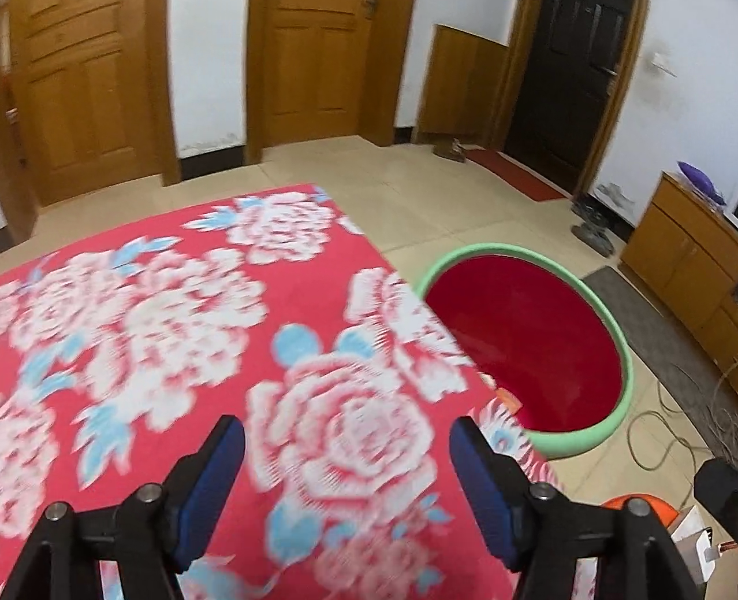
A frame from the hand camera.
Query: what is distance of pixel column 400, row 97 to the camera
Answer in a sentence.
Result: I'd say 199.8 centimeters.
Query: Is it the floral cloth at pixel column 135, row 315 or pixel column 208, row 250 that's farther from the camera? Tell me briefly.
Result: Pixel column 208, row 250.
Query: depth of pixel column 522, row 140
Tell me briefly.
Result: 242.5 centimeters, roughly.
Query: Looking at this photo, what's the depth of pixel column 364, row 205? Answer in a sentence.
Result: That's 153.8 centimeters.
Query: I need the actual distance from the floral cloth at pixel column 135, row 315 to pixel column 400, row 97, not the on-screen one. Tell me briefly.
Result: 222.1 centimeters
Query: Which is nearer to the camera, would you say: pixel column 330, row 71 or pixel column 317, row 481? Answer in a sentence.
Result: Pixel column 317, row 481 is closer.
